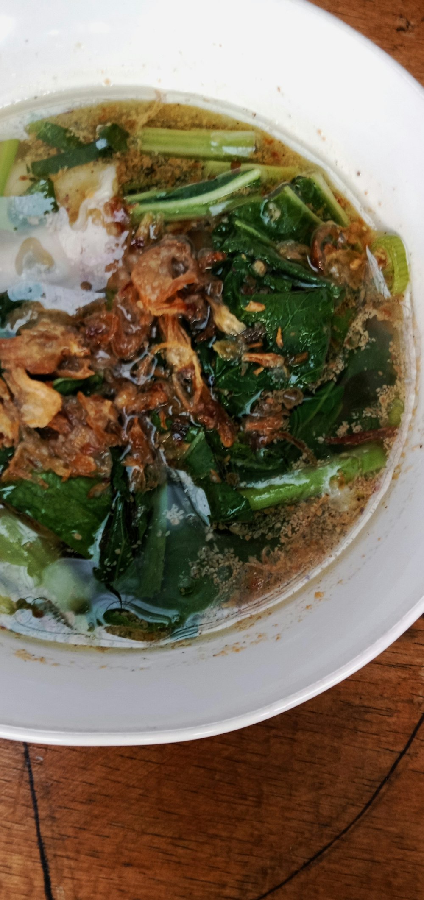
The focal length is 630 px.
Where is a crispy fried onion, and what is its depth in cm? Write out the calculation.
Location: (193, 376)
Endpoints: (161, 317), (227, 447)
Size in the image = √((227 − 161)² + (447 − 317)²) = 146 px
True size ≈ 3.3 cm
Depth = focal length × true size ÷ size in the image = 630 × 3.3 ÷ 146 = 14.2 cm
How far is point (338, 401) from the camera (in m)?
0.154
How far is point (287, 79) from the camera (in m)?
0.151
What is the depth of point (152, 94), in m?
0.164
